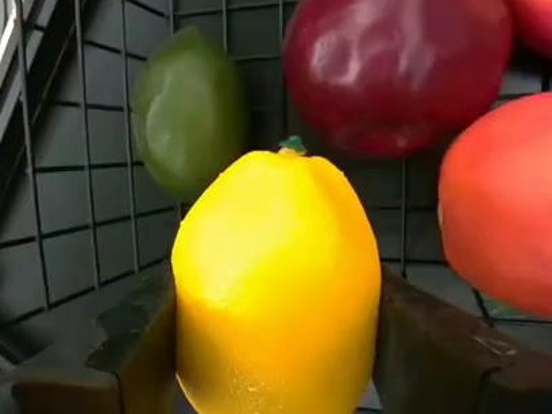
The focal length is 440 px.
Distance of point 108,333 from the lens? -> 70 millimetres.
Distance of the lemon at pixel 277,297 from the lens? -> 79 millimetres.
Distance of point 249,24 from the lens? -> 216 millimetres.
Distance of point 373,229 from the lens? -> 219 millimetres.
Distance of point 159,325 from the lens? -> 77 millimetres.
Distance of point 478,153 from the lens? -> 135 millimetres.
